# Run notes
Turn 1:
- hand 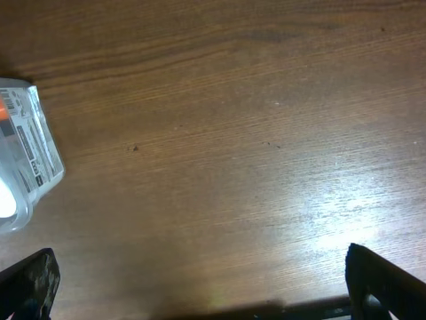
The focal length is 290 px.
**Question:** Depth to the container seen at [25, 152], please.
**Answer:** around 23.9 cm

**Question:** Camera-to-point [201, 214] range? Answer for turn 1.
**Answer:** around 33.0 cm

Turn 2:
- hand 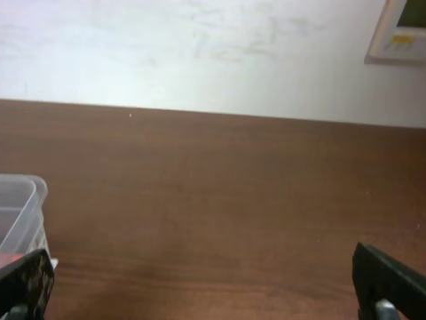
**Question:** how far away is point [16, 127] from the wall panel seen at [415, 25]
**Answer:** around 74.3 cm

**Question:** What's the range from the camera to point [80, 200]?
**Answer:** around 35.1 cm

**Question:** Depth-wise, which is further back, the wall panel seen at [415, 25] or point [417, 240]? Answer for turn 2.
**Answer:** the wall panel seen at [415, 25]

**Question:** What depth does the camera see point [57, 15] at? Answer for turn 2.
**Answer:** around 51.0 cm

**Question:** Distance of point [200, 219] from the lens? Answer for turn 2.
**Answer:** around 34.8 cm

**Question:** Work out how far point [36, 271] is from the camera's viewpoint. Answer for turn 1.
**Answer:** around 7.9 cm

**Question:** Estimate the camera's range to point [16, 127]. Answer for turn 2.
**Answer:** around 49.0 cm

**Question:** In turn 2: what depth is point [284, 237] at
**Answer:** around 33.9 cm

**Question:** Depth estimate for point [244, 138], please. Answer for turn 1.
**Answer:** around 30.9 cm

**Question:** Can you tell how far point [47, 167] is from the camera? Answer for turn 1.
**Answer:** around 26.9 cm

